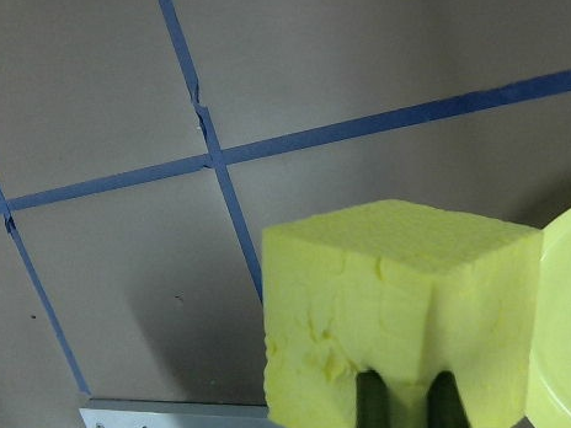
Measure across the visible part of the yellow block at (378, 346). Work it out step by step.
Real size ≈ 8.6 cm
Edge pixels: (265, 335), (527, 361)
Size in pixels = sqrt((527 - 265)^2 + (361 - 335)^2) = 263 px
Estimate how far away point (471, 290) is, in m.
0.152
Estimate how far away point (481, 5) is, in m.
0.276
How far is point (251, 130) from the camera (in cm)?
35.3
